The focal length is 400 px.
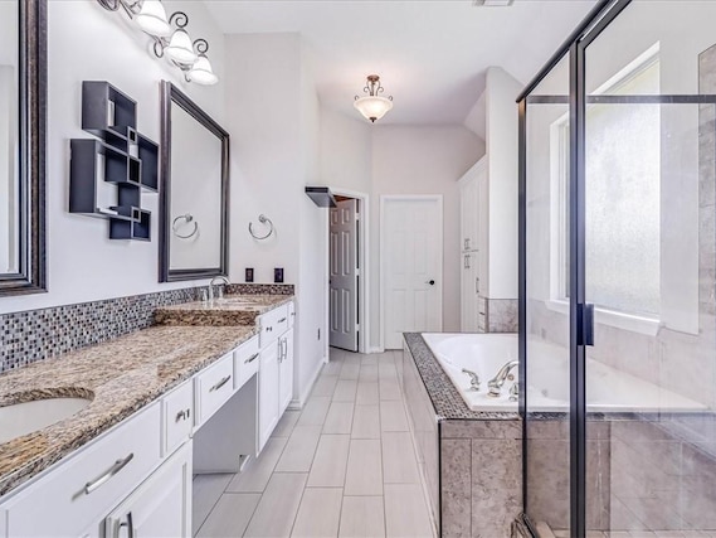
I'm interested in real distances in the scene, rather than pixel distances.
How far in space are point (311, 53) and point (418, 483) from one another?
3251 mm

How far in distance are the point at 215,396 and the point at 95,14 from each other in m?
1.61

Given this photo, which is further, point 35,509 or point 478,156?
point 478,156

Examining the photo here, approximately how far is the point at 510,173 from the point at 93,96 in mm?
3045

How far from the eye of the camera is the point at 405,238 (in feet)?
16.4

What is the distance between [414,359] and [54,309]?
1978mm

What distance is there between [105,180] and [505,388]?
2268 mm

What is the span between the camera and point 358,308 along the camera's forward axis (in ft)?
16.1

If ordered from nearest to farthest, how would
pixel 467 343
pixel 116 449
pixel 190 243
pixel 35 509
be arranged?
pixel 35 509
pixel 116 449
pixel 190 243
pixel 467 343

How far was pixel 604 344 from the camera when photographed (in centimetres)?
154

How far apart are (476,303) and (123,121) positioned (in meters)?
3.37

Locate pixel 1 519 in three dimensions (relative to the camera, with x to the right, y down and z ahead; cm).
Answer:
(-52, 37, 60)

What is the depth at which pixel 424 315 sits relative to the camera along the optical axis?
4.99 m

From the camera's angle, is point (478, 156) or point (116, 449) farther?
point (478, 156)

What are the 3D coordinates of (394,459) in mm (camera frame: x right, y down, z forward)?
(213, 1097, 2276)

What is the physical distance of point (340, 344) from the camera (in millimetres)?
5154

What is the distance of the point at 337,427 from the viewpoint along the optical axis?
271 cm

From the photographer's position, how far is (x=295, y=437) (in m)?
2.57

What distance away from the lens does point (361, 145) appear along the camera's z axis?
481cm

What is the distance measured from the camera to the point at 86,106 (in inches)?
62.4

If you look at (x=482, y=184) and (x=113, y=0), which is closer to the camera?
(x=113, y=0)

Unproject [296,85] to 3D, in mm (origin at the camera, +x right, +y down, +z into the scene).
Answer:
(-474, -1425, 3088)

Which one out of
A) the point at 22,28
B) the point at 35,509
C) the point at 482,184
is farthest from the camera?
the point at 482,184
